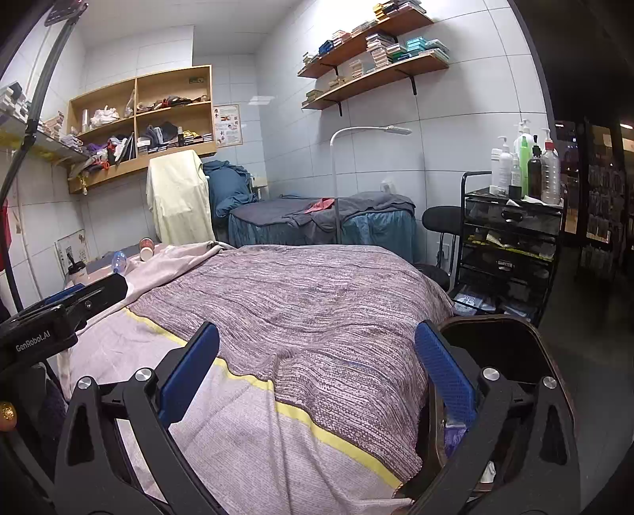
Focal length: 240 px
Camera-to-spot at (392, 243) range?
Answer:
approx. 1.13 m
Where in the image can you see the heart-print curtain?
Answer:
I don't see any heart-print curtain in this image.
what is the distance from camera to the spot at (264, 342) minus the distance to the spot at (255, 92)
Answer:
approx. -2.34 m
